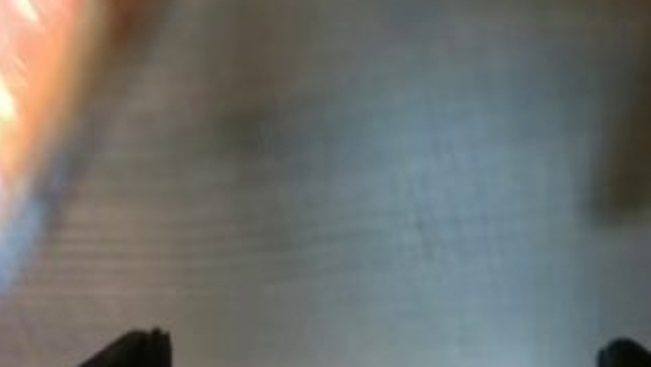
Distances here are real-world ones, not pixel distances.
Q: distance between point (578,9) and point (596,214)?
Roughly 3.7 cm in a straight line.

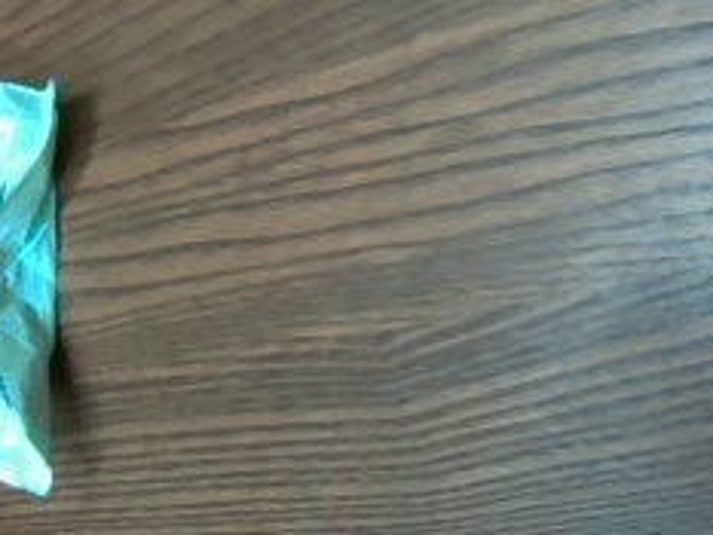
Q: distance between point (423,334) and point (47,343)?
Roughly 12.6 cm in a straight line.

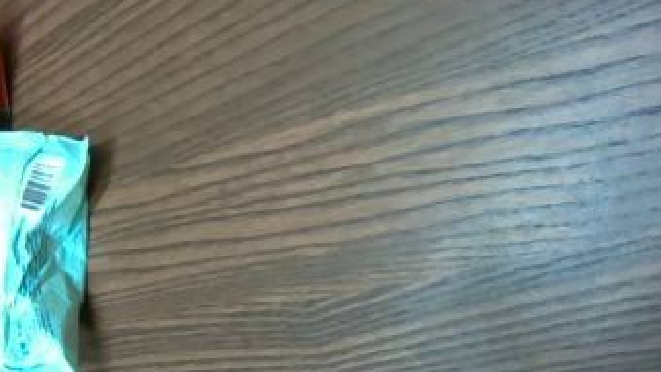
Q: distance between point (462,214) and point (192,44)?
Roughly 14.9 cm in a straight line.

